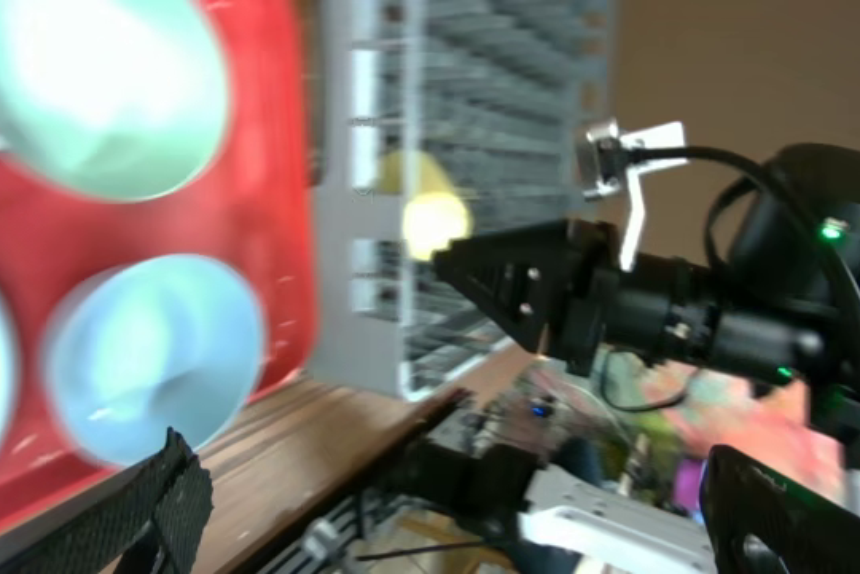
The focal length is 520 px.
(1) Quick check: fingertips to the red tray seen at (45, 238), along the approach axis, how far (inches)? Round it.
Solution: 7 inches
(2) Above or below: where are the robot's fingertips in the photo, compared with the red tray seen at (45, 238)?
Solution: Below
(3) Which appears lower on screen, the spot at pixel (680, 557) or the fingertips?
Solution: The spot at pixel (680, 557)
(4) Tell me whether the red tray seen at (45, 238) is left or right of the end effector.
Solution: Left
